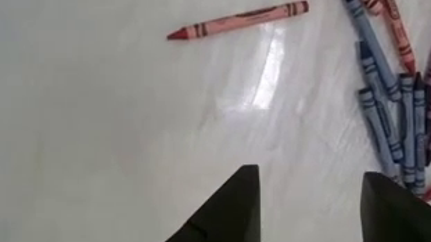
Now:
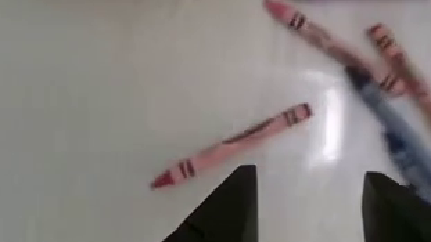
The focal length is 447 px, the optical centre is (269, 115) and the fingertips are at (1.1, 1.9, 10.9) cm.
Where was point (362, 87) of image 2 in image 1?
[350, 1]
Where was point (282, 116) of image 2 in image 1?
[284, 7]
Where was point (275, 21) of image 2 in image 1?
out of view
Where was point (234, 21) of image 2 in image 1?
out of view
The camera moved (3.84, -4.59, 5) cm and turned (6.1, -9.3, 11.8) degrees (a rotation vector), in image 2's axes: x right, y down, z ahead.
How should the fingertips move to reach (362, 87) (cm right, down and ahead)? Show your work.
Match in image 1: (350, 1)
Lens distortion: small
Corrected for the turn = (350, 1) rotated by (-6.1, 9.3, -11.8) degrees = (403, 25)
Disparity in y = 25 - 87 = -62 px
Pixels from centre = 25 - 115 = -90 px
Depth = (focal length * move down - pixels from centre * move ahead) / disparity = (447 * (-4.59) - (-90) * 5) / (-62) = (-2051.73 - (-450)) / (-62) = -1601.73 / (-62) = 25.8 cm
Right of the camera = (x - centre x) * depth / focal length = (362 - 269) * 25.8 / 447 = 5.4 cm
Down from the camera = (y - centre y) * depth / focal length = (87 - 115) * 25.8 / 447 = -1.6 cm
Offset = (right, down, depth) - fingertips = (5.4, -1.6, 25.8) - (1.1, 1.9, 10.9) = (4.3, -3.5, 14.9) cm
If I closed now, would that point be between the fingertips? no
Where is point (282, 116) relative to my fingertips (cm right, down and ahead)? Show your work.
Match in image 1: (284, 7)
Lens distortion: small
Corrected for the turn = (284, 7) rotated by (-6.1, 9.3, -11.8) degrees = (339, 47)
Disparity in y = 47 - 116 = -69 px
Pixels from centre = 47 - 115 = -68 px
Depth = (focal length * move down - pixels from centre * move ahead) / disparity = (447 * (-4.59) - (-68) * 5) / (-69) = (-2051.73 - (-340)) / (-69) = -1711.73 / (-69) = 24.8 cm
Right of the camera = (x - centre x) * depth / focal length = (282 - 269) * 24.8 / 447 = 0.7 cm
Down from the camera = (y - centre y) * depth / focal length = (116 - 115) * 24.8 / 447 = 0.1 cm
Offset = (right, down, depth) - fingertips = (0.7, 0.1, 24.8) - (1.1, 1.9, 10.9) = (-0.4, -1.8, 13.9) cm
If I closed now, would that point be between the fingertips? no
